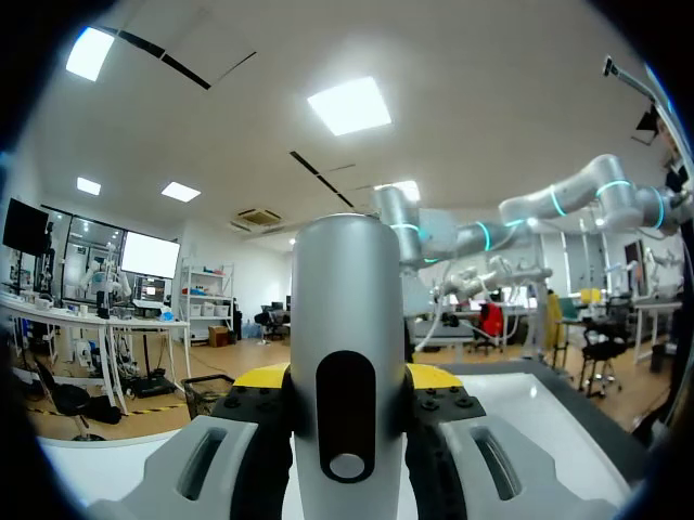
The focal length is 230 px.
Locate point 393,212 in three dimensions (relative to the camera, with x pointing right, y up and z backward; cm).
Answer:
(8.3, 11.4, -45.9)

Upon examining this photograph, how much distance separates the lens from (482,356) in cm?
314.8

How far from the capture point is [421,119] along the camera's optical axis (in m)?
1.821

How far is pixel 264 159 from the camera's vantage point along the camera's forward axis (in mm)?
2436

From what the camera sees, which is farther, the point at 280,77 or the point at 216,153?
the point at 216,153

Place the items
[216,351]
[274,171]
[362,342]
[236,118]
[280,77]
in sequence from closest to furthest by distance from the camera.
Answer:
1. [362,342]
2. [280,77]
3. [236,118]
4. [274,171]
5. [216,351]

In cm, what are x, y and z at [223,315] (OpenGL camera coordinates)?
(-274.5, -101.9, -428.7)

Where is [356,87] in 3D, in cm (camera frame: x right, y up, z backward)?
(2.9, 143.0, -139.7)

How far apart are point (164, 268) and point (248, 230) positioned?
3316mm

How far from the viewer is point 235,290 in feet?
15.942

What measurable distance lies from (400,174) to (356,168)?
0.618m

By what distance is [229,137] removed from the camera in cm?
191.7

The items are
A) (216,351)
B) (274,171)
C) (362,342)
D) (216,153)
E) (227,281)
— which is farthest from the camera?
(227,281)

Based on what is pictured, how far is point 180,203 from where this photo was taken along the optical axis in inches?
124.79

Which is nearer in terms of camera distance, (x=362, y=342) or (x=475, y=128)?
(x=362, y=342)

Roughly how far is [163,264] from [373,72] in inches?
98.71

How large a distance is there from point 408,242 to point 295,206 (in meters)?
3.690

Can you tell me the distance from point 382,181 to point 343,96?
1.654m

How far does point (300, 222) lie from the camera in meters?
4.557

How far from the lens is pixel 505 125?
1.620 m

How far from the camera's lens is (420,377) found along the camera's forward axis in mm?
85

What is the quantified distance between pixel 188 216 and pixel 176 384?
3509 millimetres
